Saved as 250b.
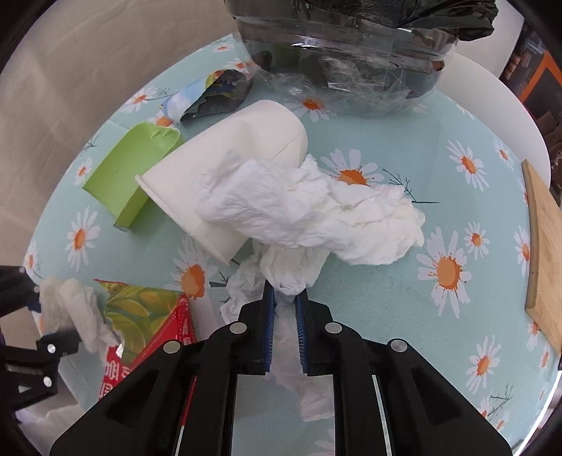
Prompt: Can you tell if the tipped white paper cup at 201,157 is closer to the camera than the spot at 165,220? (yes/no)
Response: yes

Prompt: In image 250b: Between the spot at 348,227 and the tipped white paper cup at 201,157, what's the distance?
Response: 7.5 centimeters

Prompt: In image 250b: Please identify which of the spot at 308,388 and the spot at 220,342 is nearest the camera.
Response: the spot at 220,342

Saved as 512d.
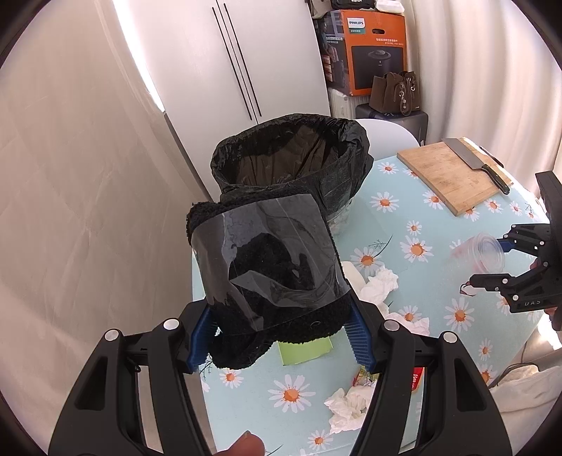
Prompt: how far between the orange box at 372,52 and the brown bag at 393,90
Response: 26.6 centimeters

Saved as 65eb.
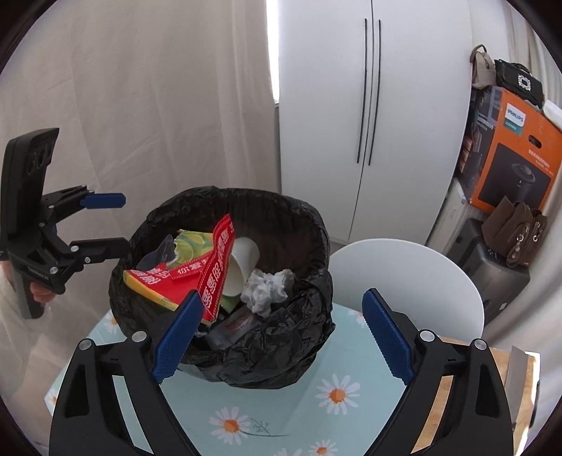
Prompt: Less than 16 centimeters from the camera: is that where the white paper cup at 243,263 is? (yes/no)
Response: no

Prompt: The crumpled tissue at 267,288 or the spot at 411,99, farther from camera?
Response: the spot at 411,99

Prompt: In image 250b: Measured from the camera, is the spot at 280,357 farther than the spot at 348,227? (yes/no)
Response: yes

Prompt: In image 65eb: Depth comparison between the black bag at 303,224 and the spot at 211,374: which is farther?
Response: the black bag at 303,224

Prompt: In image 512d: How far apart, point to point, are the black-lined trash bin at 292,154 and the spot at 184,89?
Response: 99.4 centimeters

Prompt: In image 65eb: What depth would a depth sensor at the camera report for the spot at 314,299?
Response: 14.7 centimeters

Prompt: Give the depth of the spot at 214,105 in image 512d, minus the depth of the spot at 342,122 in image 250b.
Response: 92.2 centimeters

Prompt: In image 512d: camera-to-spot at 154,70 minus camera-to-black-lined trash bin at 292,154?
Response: 34.9 centimeters

